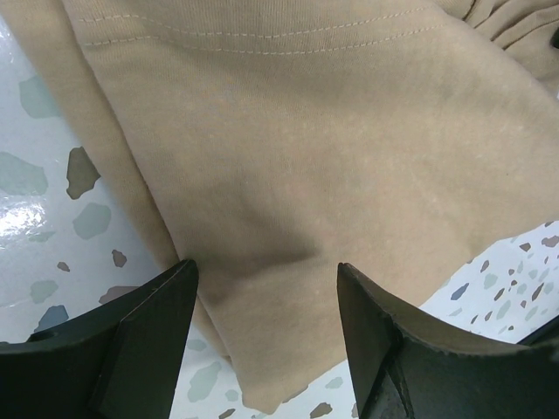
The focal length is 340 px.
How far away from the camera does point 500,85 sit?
16.8 cm

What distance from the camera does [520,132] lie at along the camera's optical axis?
19.5 cm

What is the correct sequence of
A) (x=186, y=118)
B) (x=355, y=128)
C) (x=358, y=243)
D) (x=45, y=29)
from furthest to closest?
(x=358, y=243) > (x=355, y=128) > (x=186, y=118) > (x=45, y=29)

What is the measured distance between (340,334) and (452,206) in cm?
10.1

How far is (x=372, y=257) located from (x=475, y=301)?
16.1cm

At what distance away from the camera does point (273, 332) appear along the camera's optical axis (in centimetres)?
16.9

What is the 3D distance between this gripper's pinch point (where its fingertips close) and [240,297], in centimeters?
2.3

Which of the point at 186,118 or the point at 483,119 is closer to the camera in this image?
the point at 186,118

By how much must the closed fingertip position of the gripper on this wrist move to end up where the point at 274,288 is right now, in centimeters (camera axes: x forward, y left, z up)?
(1.6, -0.3, -1.2)

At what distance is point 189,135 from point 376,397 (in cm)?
10.8

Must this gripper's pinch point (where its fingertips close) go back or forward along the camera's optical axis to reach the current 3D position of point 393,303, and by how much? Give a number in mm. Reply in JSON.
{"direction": "back", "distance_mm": 52}

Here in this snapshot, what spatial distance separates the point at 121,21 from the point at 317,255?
4.81 inches

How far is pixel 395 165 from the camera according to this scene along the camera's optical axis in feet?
0.57

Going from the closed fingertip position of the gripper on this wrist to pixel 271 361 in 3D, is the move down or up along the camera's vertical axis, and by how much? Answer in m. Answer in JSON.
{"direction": "down", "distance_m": 0.051}

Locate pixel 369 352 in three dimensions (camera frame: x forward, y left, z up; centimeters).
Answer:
(9.5, -2.4, -3.9)

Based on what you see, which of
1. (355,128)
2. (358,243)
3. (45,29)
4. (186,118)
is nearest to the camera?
(45,29)

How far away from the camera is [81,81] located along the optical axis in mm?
112

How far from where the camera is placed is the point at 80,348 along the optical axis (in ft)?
0.20

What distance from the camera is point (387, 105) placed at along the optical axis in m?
0.16

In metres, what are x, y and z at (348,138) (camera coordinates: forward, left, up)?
(0.158, -0.030, 0.034)

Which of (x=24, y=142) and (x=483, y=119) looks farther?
(x=483, y=119)

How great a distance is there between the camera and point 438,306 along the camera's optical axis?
0.26m

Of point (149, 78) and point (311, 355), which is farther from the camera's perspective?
point (311, 355)

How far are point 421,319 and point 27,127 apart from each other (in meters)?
0.14

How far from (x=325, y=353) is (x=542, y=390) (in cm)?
15.4

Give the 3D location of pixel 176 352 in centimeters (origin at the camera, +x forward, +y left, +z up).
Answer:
(11.9, 3.8, -4.9)

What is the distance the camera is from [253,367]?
17.0 cm
